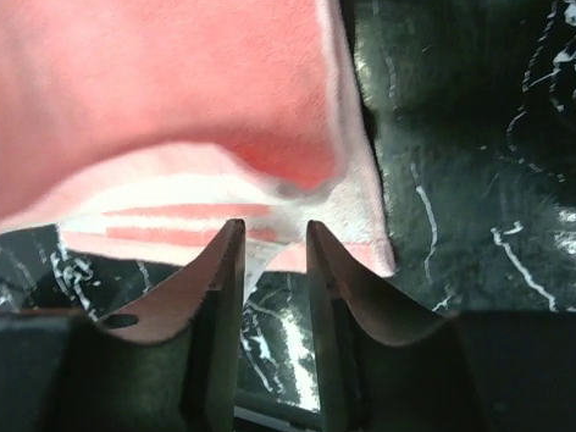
### Lateral offset direction of the salmon-pink towel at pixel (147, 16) relative to the TCP: left or right?
I'd say left.

### I'd like the distance from the camera to the salmon-pink towel.
Looks like 22.0 cm.

